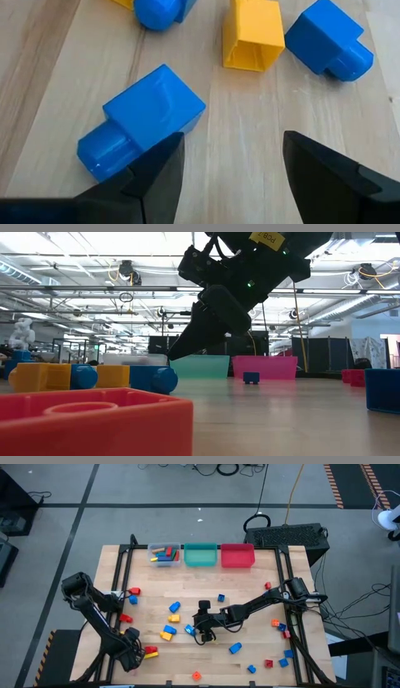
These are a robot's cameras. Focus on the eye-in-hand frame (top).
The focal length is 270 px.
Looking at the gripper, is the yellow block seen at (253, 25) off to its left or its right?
right
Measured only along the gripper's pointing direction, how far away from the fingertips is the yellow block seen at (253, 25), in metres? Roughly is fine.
approx. 0.07 m
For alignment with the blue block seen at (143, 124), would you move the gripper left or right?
left
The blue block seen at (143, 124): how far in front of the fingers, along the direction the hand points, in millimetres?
approx. 13 mm
